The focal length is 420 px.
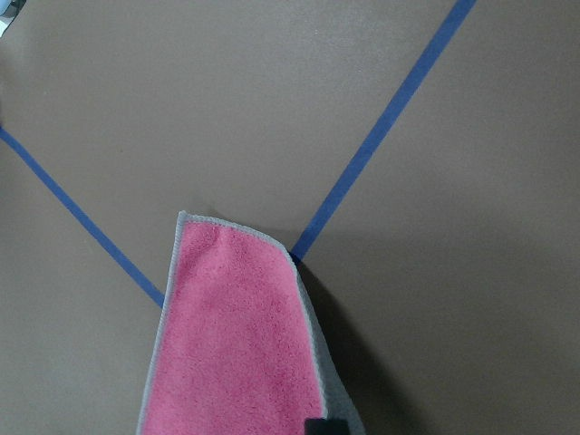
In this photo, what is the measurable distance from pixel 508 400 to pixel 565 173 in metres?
0.129

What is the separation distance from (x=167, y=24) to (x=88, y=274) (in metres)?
0.232

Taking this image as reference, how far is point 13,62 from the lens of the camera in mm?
447

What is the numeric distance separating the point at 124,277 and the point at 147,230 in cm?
4.8

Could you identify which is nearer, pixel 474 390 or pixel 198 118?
pixel 474 390

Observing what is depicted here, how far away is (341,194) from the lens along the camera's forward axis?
0.281m

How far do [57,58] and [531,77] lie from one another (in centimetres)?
41.8

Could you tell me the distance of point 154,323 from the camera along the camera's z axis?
13.53 inches

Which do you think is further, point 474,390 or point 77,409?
point 77,409

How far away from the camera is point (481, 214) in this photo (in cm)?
24.4

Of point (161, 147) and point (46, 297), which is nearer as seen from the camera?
point (161, 147)

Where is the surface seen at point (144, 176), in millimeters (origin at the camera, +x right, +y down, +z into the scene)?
(-125, -34, 359)

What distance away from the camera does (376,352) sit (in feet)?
0.864

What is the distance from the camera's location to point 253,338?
11.26 inches

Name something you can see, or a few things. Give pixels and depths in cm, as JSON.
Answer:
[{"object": "towel", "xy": [236, 344], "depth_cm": 29.2}]

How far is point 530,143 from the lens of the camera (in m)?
0.235

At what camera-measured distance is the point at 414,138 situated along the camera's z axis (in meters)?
0.262

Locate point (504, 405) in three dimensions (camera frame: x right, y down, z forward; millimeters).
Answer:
(120, 106, 233)
